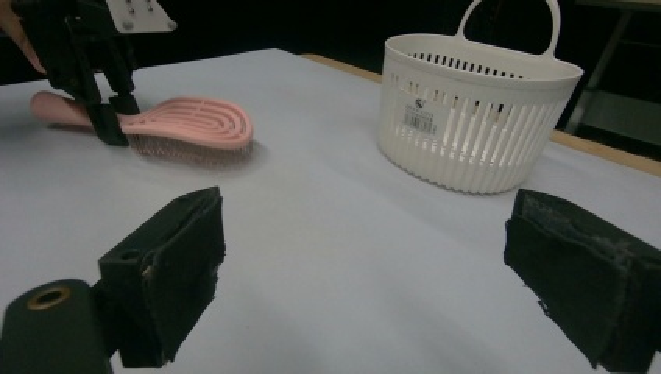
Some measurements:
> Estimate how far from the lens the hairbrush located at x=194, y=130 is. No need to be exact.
about 30 cm
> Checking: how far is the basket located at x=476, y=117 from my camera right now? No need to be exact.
about 25 cm
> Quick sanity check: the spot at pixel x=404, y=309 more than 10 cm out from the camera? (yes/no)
yes
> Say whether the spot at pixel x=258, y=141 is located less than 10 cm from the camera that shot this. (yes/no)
no
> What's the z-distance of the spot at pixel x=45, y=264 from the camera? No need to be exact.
about 21 cm
